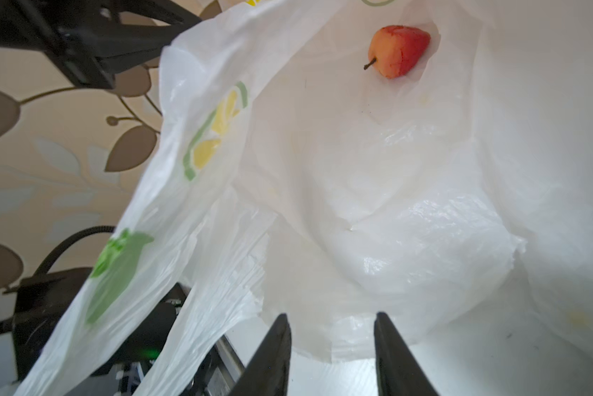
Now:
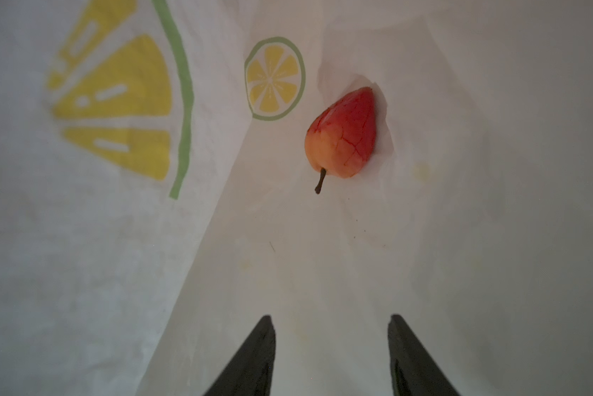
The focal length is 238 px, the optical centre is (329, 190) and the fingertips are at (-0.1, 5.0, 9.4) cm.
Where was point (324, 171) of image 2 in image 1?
[374, 60]
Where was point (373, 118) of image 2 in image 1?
[419, 55]
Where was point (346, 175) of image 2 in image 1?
[385, 73]
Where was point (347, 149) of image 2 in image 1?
[398, 58]
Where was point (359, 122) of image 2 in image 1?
[413, 50]
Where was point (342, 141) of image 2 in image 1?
[400, 51]
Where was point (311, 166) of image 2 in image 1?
[368, 51]
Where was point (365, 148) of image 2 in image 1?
[405, 67]
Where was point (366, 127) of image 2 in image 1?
[413, 56]
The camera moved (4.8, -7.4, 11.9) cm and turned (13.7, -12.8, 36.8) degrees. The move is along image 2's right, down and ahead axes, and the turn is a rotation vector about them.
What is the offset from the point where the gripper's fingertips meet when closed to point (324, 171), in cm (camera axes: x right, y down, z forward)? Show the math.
In image 1: (374, 60)
Lens distortion: small, but non-square pixels can throw off triangulation
Estimated depth ~ 19.1 cm
Right of the camera = (x - centre x) * depth / focal length = (324 - 329) * 19.1 / 238 = -0.4 cm
Down from the camera = (y - centre y) * depth / focal length = (171 - 190) * 19.1 / 238 = -1.5 cm
From the fingertips = (right, down, depth) - fingertips = (-0.4, -1.5, 19.1) - (-0.1, 5.0, 9.4) = (-0.3, -6.5, 9.7) cm
If I closed now, would that point be between the fingertips? no
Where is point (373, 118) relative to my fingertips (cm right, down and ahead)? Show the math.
In image 1: (419, 55)
Lens distortion: small, but non-square pixels can throw off triangulation
Estimated depth ~ 18.1 cm
Right of the camera ~ 3.3 cm
Down from the camera ~ -5.1 cm
From the fingertips = (right, down, depth) - fingertips = (3.3, -5.1, 18.1) - (-0.1, 5.0, 9.4) = (3.4, -10.1, 8.7) cm
If I closed now, would that point be between the fingertips? no
